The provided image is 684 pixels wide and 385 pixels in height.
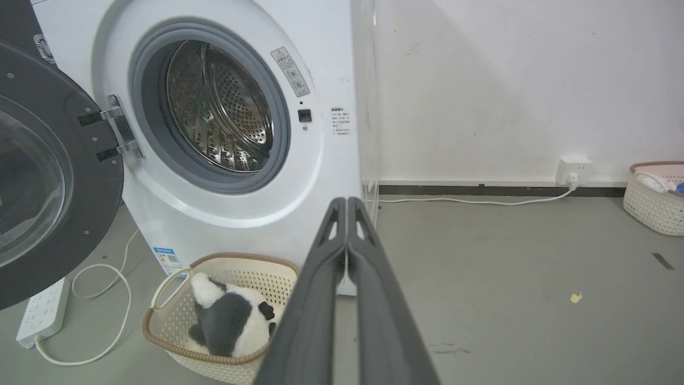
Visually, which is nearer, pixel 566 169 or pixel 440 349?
pixel 440 349

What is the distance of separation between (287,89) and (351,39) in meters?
0.136

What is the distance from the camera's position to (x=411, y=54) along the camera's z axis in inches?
32.82

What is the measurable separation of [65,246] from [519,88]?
1240 mm

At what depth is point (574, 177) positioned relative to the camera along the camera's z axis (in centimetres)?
88.8

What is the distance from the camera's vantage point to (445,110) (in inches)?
35.46

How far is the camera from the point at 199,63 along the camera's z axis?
2.051ft

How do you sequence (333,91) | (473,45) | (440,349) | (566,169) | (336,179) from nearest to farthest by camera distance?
(333,91)
(336,179)
(440,349)
(473,45)
(566,169)

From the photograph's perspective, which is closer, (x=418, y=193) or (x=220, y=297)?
(x=220, y=297)

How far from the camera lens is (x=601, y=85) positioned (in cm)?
77.5

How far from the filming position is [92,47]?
468 mm

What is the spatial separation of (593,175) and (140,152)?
1.401 m

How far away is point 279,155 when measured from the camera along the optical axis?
0.516 metres

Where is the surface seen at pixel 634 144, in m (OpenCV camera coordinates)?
(0.993, -0.152, 0.837)

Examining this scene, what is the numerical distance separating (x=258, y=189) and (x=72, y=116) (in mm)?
362

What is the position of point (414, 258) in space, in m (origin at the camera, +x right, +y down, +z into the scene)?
(0.226, 0.208, 0.795)

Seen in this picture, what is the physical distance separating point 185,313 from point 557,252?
1015 mm

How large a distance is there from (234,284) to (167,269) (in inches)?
9.71

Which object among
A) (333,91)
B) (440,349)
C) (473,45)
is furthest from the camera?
(473,45)

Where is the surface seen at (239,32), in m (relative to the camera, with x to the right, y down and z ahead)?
(-0.162, -0.253, 0.419)

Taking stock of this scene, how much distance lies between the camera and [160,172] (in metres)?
0.603

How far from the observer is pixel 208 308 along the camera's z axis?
22.42 inches

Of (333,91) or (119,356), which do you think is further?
(119,356)
